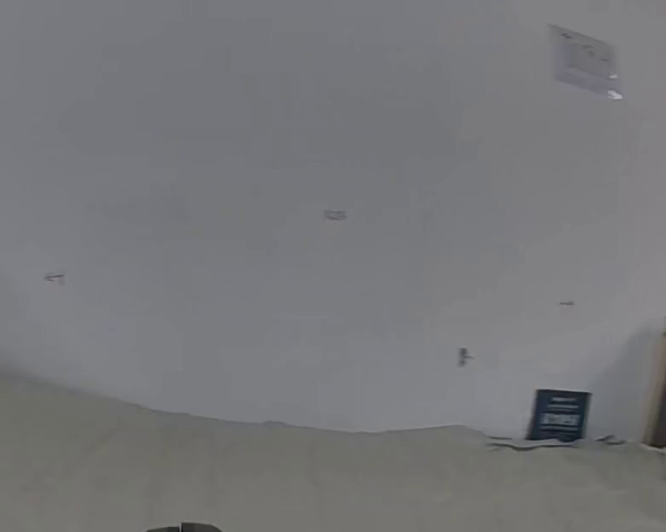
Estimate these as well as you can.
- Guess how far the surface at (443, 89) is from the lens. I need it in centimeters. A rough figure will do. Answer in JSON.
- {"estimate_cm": 113}
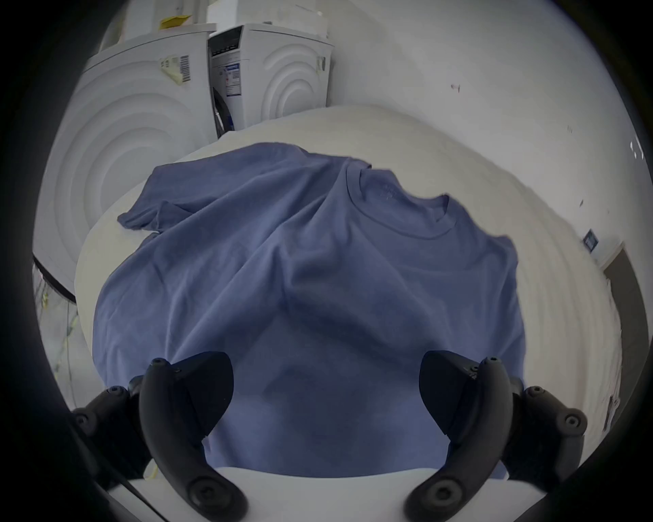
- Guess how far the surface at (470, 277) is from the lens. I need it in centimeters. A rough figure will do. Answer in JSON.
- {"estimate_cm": 16}
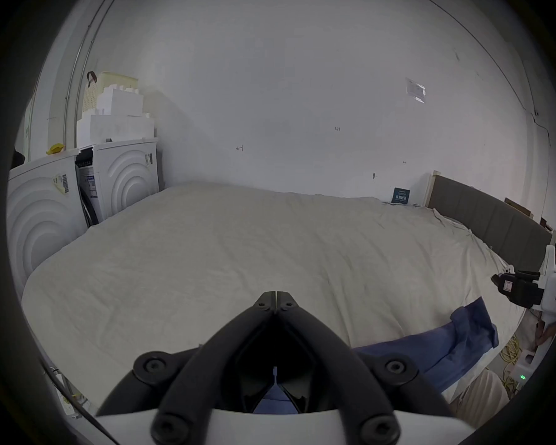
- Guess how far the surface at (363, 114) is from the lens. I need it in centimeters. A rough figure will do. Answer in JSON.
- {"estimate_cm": 98}
